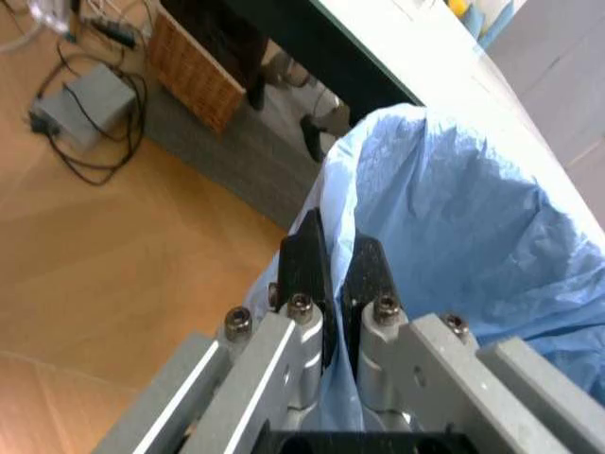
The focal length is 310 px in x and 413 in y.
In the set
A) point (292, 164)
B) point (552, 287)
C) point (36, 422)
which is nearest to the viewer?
point (552, 287)

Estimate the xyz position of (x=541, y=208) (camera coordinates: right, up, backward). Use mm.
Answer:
(151, 9, -189)

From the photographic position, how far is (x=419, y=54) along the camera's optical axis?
0.271m

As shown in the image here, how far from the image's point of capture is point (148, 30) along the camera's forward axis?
1.208 m

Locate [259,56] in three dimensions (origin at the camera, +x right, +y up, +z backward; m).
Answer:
(-0.139, 0.441, -1.048)

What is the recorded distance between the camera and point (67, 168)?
0.819 meters

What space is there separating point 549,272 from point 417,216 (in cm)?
8.8

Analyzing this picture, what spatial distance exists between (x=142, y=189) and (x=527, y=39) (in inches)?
72.42

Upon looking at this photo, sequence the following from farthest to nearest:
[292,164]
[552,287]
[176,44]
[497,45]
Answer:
[497,45] → [292,164] → [176,44] → [552,287]

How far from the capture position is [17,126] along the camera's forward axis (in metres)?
0.793

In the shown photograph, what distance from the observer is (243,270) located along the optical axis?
1.010m

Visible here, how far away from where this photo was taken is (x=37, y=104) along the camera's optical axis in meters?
0.804

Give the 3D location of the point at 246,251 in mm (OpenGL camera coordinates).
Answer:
(-184, -62, -1048)

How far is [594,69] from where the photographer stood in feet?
4.020

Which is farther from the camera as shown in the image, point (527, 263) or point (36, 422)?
point (36, 422)

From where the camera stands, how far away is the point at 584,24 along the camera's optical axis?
51.49 inches

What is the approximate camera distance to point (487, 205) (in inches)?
7.72

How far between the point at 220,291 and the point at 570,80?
156.7 cm

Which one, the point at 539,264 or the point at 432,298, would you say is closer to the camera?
the point at 539,264

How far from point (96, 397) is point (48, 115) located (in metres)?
0.574

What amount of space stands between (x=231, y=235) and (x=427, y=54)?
2.754 ft

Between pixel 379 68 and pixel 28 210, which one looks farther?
pixel 28 210

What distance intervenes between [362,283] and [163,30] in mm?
985
